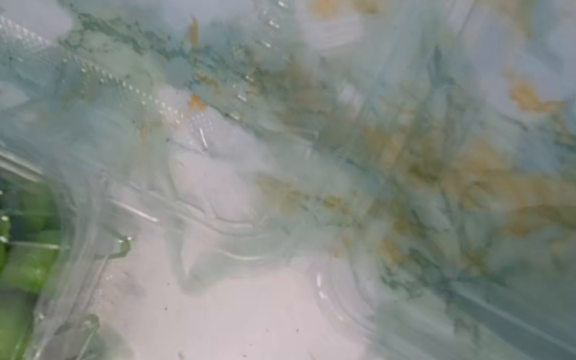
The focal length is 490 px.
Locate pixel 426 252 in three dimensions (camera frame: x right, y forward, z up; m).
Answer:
(0.037, 0.145, -0.020)

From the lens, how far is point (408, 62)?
0.506 ft

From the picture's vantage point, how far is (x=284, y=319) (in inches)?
5.84

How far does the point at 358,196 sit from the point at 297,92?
0.114ft

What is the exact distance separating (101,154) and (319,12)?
0.269ft

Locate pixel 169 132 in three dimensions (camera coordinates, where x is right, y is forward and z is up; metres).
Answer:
(-0.040, 0.165, 0.014)

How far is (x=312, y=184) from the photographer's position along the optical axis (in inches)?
6.05

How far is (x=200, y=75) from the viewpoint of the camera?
0.544ft

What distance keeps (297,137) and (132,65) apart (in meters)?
0.063

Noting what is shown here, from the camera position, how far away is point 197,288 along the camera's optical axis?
6.09 inches

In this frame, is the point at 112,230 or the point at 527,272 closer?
the point at 527,272

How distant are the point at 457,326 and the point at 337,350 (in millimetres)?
32

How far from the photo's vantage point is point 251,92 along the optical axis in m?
0.161

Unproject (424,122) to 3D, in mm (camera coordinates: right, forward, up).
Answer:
(36, 151, 13)

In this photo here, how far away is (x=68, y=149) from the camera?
6.74 inches

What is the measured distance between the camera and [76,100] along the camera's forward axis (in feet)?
0.570

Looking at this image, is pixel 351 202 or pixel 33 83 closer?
pixel 351 202

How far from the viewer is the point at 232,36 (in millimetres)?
165

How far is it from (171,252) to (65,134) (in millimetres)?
59

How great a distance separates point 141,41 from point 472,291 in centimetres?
12.7
